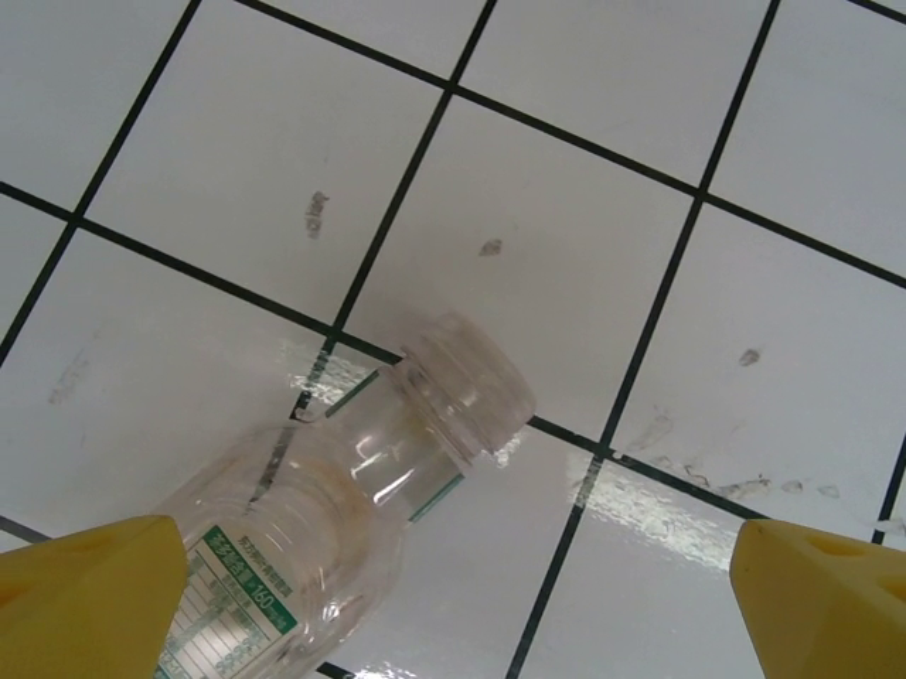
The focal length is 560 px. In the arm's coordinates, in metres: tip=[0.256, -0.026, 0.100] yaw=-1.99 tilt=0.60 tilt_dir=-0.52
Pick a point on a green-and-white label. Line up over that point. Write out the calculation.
Green-and-white label: at (231, 618)
Going straight down, the gripper lands at: (436, 484)
Error right in the image ≈ -0.049 m
Error up in the image ≈ -0.023 m
Image right, in the arm's axes = (cos(yaw), sin(yaw)) = (cos(-1.99), sin(-1.99)) = (-0.407, -0.913)
Image up, in the arm's axes = (-sin(yaw), cos(yaw)) = (0.913, -0.407)
Move = error right × image right + error up × image up = -0.049 × (-0.407, -0.913) + (-0.023) × (0.913, -0.407) = (-0.001, 0.054) m
Goal = tip + move = (0.256, -0.026) + (-0.001, 0.054) = (0.255, 0.028) m
Length of the move = √((-0.001)² + 0.054²) = 0.054 m
Lined up already (within 0.02 m)? 0.054 ≥ 0.02, so no
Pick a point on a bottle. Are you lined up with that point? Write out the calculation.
Bottle: at (411, 437)
Going straight down, the gripper lands at: (436, 484)
Error right in the image ≈ -0.009 m
Error up in the image ≈ 0.016 m
Image right, in the arm's axes = (cos(yaw), sin(yaw)) = (cos(-1.99), sin(-1.99)) = (-0.407, -0.913)
Image up, in the arm's axes = (-sin(yaw), cos(yaw)) = (0.913, -0.407)
Move = error right × image right + error up × image up = -0.009 × (-0.407, -0.913) + 0.016 × (0.913, -0.407) = (0.018, 0.002) m
Goal = tip + move = (0.256, -0.026) + (0.018, 0.002) = (0.274, -0.024) m
Length of the move = √(0.018² + 0.002²) = 0.018 m
Lined up (within 0.02 m)? 0.018 < 0.02, so yes
